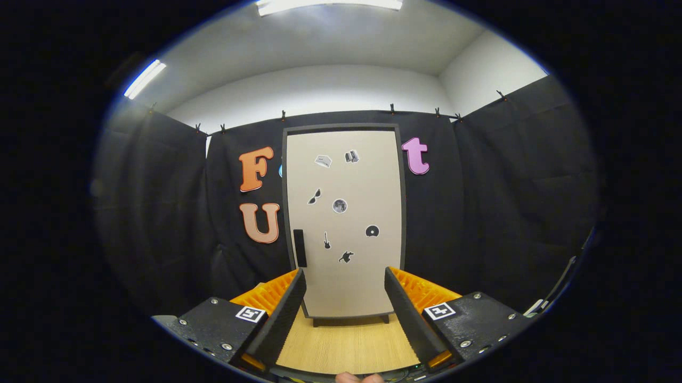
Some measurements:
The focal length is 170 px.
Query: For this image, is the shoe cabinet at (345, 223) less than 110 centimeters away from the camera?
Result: Yep.
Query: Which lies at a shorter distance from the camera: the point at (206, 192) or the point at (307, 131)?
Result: point at (307, 131)
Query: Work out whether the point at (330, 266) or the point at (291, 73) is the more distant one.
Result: point at (291, 73)
